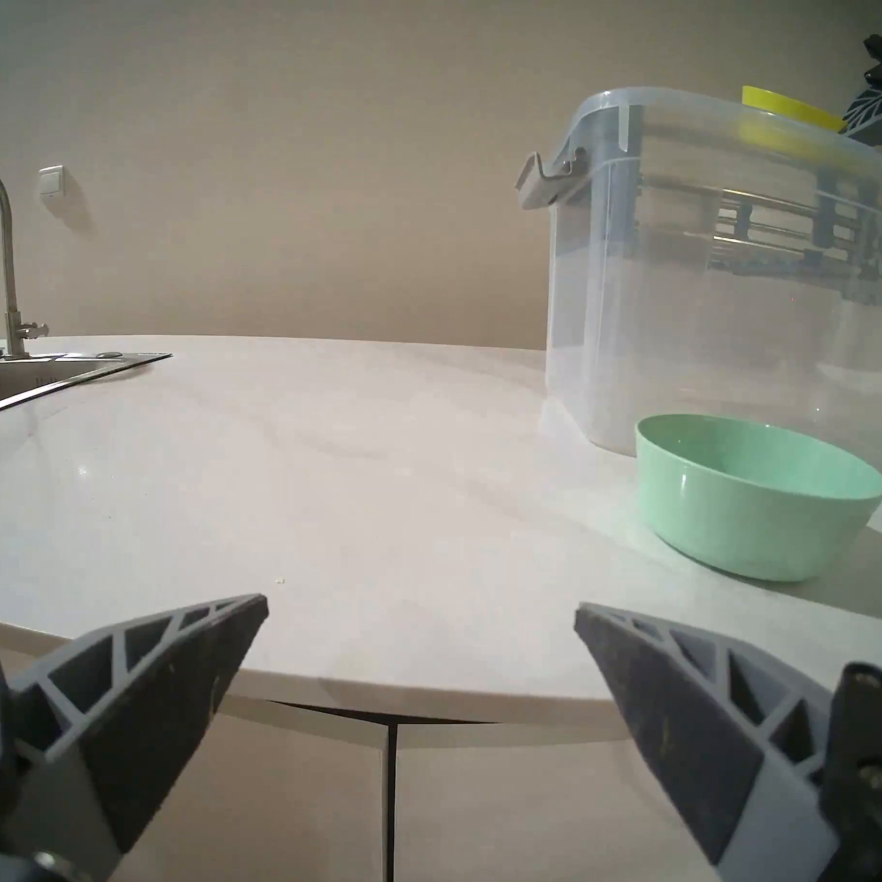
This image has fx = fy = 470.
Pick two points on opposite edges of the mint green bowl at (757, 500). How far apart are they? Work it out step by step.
Real span ≈ 9.5 cm
Opposite edges: (638, 471), (863, 526)
Apparent span = √((863 - 638)² + (526 - 471)²) = 232 px
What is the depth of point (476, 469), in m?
0.295
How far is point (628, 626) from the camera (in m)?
0.095
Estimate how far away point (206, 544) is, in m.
0.197
